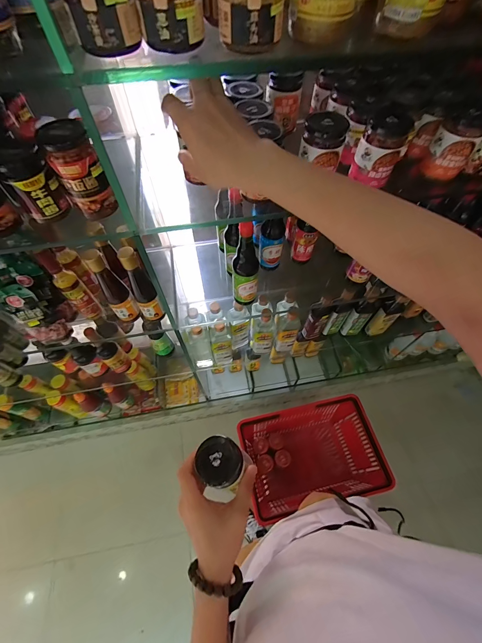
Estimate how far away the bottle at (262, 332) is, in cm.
89.4
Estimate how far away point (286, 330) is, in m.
0.867
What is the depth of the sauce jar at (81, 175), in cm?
40.1
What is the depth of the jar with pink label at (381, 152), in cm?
44.5
